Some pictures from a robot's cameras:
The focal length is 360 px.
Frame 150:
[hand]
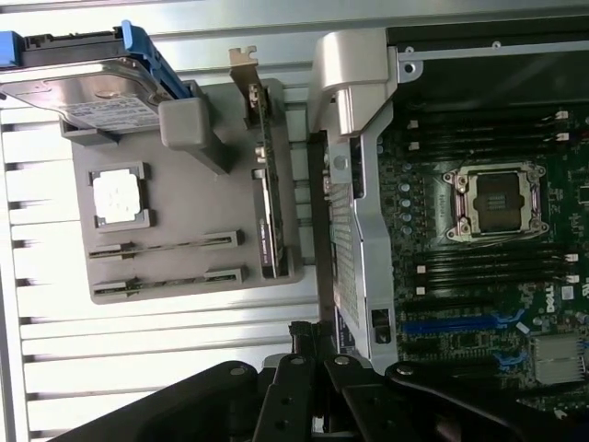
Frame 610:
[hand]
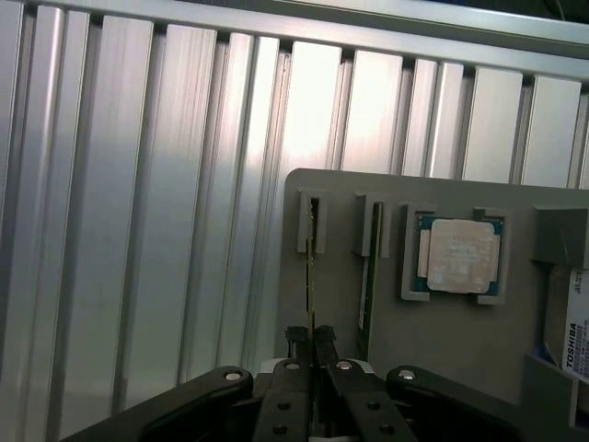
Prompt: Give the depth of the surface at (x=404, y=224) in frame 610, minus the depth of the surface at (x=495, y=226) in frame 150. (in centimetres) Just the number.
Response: -13.1

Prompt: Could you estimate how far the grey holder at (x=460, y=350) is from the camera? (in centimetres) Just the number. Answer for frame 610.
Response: 22.8

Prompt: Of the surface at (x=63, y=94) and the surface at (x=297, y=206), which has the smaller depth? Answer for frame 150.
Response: surface at (x=63, y=94)

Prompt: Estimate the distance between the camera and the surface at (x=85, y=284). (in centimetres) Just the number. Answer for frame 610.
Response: 22.8

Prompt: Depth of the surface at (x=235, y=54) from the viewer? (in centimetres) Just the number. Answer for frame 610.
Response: 22.9

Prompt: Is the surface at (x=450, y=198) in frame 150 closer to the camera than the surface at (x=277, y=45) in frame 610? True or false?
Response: False

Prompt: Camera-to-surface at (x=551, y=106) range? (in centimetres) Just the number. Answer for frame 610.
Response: 23.5

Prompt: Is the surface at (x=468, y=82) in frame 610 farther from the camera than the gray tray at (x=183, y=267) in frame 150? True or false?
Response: False

